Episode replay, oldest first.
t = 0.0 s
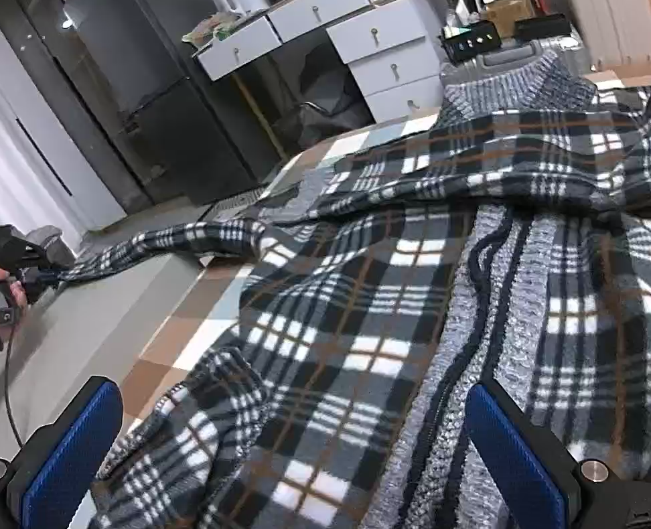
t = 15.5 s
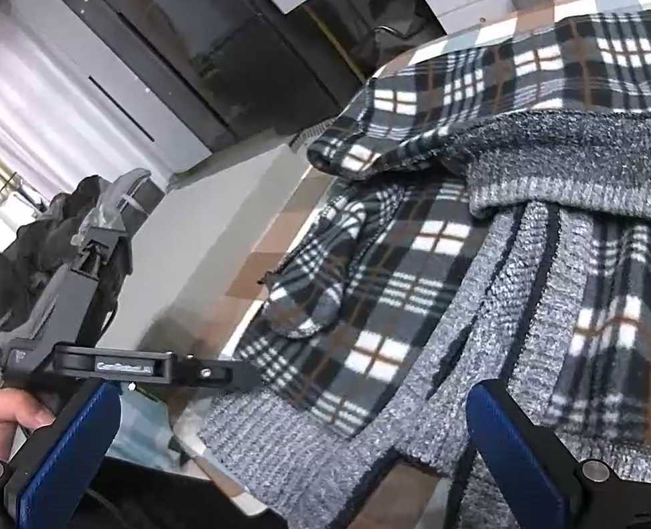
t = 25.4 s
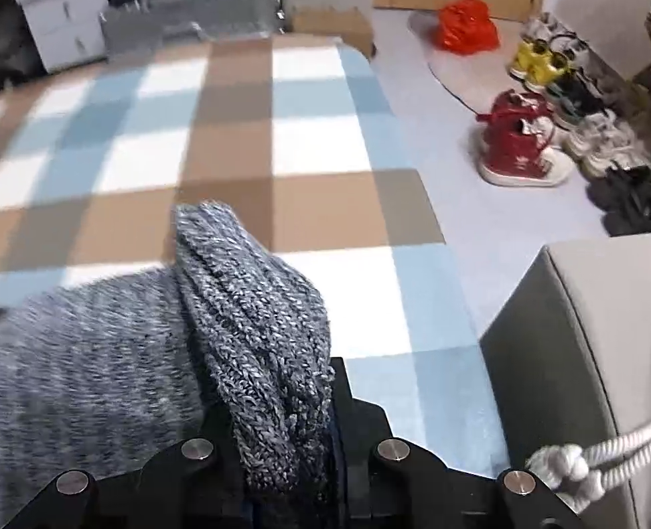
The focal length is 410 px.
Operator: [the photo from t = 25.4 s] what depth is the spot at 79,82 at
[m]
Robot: 0.326 metres
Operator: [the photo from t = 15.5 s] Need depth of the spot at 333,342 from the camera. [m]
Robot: 0.295 metres
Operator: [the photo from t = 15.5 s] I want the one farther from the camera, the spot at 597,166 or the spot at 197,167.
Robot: The spot at 197,167
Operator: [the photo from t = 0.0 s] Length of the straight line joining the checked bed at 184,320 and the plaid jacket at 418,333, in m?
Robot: 0.271 metres
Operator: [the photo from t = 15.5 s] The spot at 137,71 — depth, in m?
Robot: 2.519 metres
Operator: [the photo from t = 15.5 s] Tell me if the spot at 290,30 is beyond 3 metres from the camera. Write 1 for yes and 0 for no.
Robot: 0
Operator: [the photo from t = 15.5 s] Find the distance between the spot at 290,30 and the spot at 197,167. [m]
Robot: 1.666 metres
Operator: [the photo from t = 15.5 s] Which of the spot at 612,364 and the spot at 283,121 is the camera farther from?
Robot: The spot at 283,121
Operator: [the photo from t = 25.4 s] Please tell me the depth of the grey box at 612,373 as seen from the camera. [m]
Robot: 0.124 metres
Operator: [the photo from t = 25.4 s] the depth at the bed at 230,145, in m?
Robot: 0.249 metres
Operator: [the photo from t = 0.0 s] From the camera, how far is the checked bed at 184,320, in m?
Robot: 0.427 metres
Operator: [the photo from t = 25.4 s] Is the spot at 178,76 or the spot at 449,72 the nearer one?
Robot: The spot at 178,76
